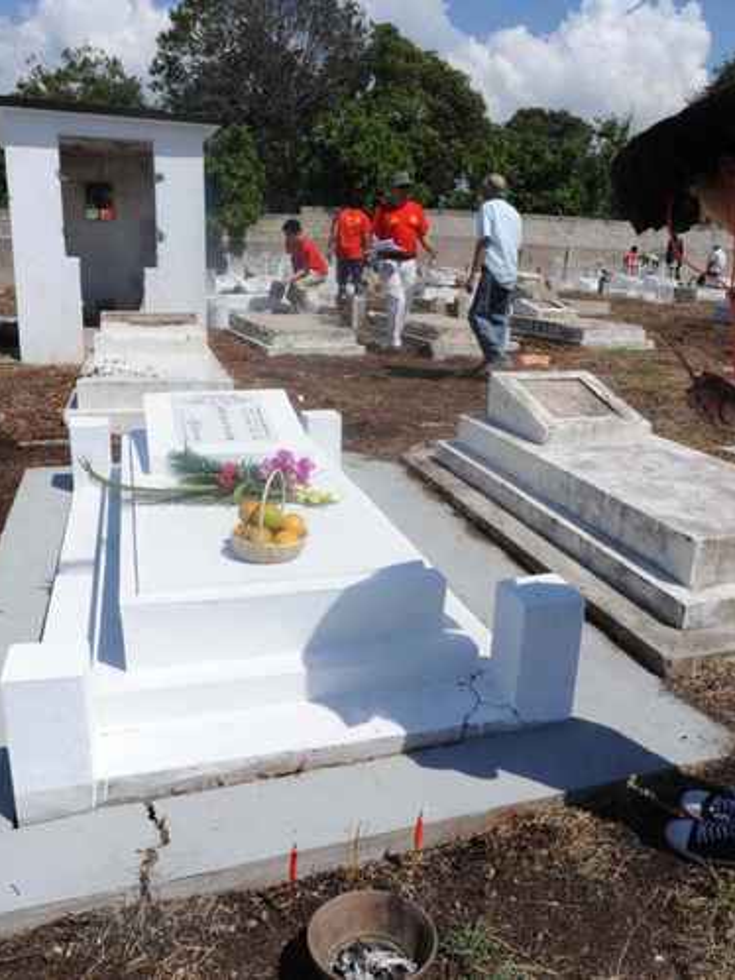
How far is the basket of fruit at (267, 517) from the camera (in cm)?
305.9
